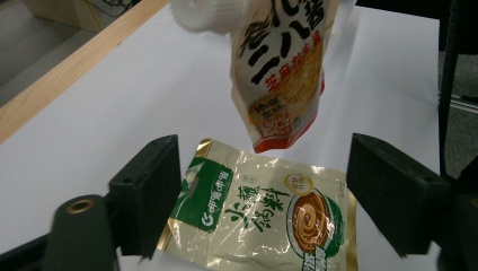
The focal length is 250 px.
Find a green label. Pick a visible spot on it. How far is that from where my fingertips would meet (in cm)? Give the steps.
Where the fingertips would meet: pixel (260, 151), depth ≈ 11.4 cm
Green label: pixel (207, 177), depth ≈ 26.0 cm
Ahead = object depth − fingertip depth = 26.0 − 11.4 = 14.6 cm
Right of the fingertips ≈ -4.3 cm
Down from the fingertips ≈ 3.7 cm
Total distance = √(ahead² + right² + down²) = √(14.6² + (-4.3)² + 3.7²) = 15.7 cm
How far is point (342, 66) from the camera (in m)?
0.374
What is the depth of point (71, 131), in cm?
31.2
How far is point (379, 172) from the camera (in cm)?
8.2
